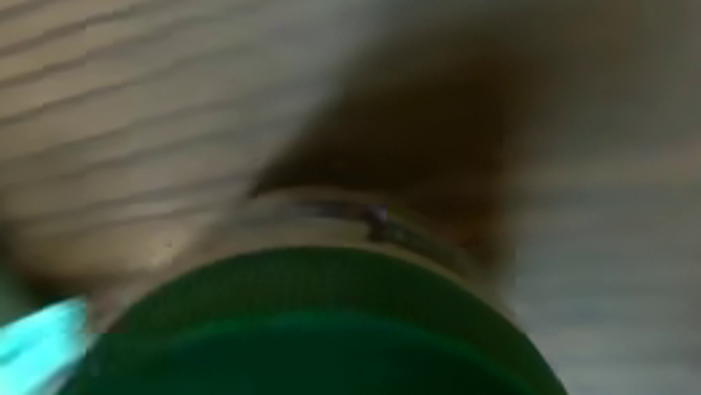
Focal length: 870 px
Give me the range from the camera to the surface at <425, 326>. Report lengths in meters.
0.070 m.
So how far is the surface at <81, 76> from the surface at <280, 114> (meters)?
0.045 m.
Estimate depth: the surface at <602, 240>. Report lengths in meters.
0.170 m.
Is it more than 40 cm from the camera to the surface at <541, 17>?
No.
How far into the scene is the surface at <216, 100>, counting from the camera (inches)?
7.1 in.
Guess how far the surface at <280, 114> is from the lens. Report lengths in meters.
0.177 m.
